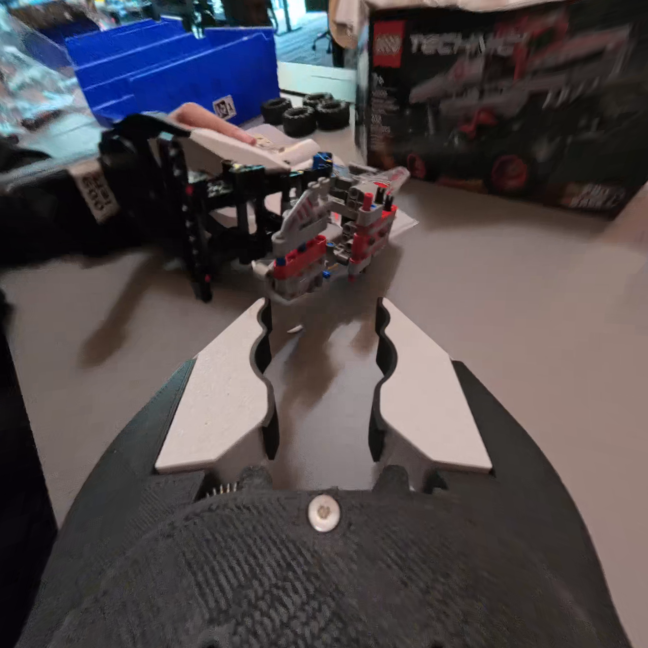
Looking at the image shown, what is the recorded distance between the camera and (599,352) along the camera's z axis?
0.608 feet

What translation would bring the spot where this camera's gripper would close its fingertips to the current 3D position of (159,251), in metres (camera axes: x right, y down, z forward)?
(-0.186, -0.067, 0.154)

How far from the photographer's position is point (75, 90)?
733 millimetres

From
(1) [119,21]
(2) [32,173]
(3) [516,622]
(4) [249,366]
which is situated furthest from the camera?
(1) [119,21]

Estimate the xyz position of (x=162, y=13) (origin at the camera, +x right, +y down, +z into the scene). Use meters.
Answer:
(-1.607, -3.081, 2.699)

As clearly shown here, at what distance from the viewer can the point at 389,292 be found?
9.31 inches

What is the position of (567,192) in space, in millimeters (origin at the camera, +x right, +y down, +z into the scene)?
(231, -125, 259)

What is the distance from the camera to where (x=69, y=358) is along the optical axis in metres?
0.23

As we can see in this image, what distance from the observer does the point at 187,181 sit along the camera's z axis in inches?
4.80

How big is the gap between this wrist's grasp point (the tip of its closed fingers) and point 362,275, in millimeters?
109

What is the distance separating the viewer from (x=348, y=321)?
0.22 meters

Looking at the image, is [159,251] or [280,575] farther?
[159,251]

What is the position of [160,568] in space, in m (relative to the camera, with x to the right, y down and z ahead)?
(-0.026, 0.039, 0.043)

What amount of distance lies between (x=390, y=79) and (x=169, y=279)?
302 millimetres

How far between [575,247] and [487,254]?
0.07 m

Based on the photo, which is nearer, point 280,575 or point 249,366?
point 280,575

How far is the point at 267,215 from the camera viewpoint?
6.56 inches

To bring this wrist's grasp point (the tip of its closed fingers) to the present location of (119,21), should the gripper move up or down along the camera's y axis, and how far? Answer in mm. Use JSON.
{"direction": "up", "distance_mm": 3620}

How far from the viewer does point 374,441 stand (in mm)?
160

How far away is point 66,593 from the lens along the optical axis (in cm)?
4.3

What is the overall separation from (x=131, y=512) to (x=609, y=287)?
1.032 ft

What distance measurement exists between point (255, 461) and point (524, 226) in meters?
0.32

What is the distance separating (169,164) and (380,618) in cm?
15.6

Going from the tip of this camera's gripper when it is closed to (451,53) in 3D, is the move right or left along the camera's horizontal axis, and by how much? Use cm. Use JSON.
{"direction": "right", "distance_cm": 11.0}

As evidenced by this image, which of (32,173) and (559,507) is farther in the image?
(32,173)

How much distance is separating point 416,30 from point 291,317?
0.897ft

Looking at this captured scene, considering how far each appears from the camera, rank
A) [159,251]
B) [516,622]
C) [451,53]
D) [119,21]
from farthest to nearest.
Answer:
1. [119,21]
2. [159,251]
3. [451,53]
4. [516,622]
